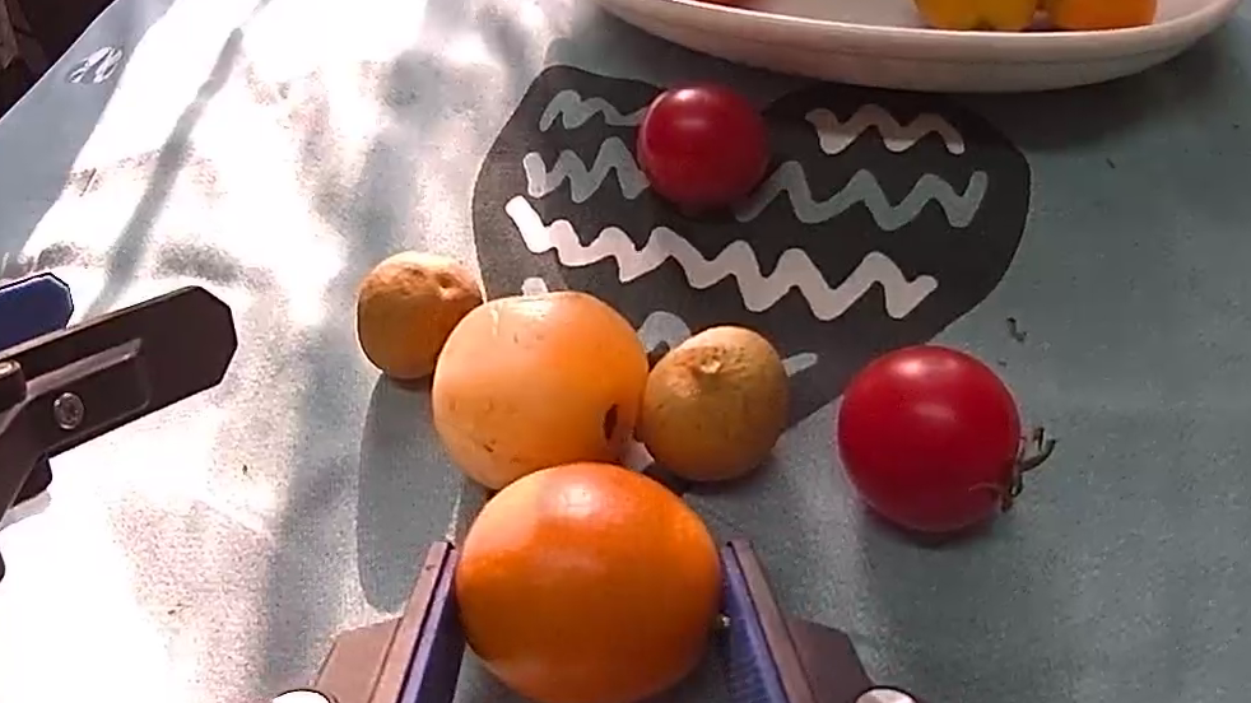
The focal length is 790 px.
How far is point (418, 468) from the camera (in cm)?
15.9
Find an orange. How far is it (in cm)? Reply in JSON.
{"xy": [587, 586], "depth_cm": 10.2}
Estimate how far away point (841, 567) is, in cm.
12.7
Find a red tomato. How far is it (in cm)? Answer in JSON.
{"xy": [931, 436], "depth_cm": 11.3}
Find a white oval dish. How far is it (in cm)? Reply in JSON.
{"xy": [874, 32], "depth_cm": 15.7}
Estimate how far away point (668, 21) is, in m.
0.19
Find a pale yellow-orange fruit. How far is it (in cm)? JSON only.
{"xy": [539, 385], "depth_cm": 12.7}
